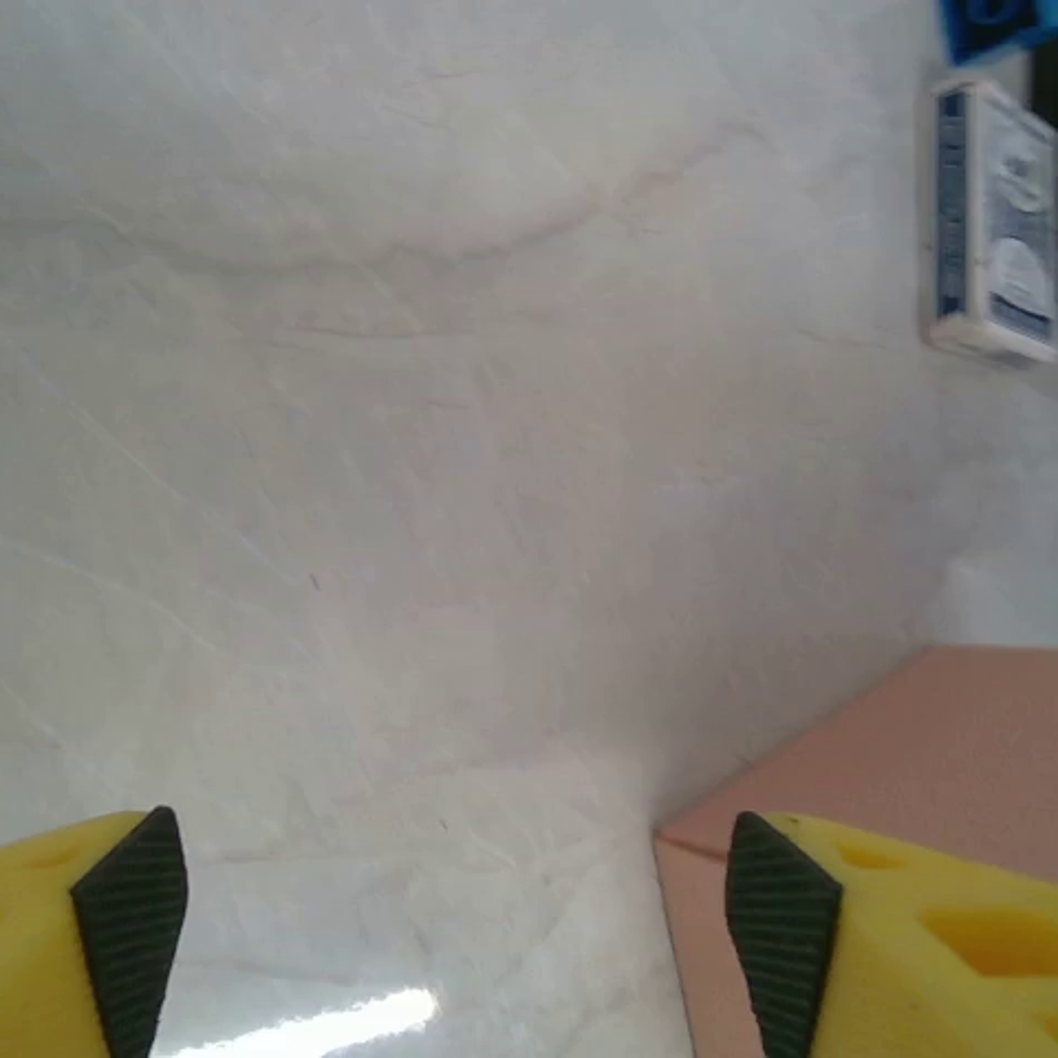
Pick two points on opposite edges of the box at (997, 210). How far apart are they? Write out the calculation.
Physical size ≈ 9.4 cm
Edges: (993, 357), (1001, 88)
Size in the image = sqrt((1001 - 993)^2 + (357 - 88)^2) = 269 px
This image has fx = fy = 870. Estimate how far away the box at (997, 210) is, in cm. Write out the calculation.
Distance from the camera = focal length * physical size / size in the image = 870 * 9.4 / 269 = 30.4 cm
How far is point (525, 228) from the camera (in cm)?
19.7
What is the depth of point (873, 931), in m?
0.07
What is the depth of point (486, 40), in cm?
19.2
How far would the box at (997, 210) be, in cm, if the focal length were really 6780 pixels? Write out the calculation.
Distance from the camera = focal length * physical size / size in the image = 6780 * 9.4 / 269 = 236.9 cm
